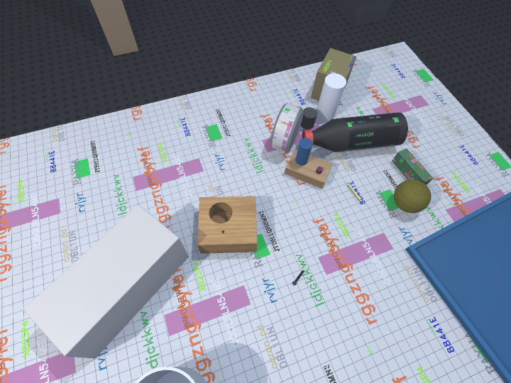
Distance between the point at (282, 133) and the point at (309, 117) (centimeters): 9.4
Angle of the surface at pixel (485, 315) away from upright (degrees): 90
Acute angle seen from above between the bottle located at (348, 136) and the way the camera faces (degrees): 78
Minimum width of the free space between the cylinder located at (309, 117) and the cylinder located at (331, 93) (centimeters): 1.7
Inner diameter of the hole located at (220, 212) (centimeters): 3.7
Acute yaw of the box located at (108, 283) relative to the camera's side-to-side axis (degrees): 52
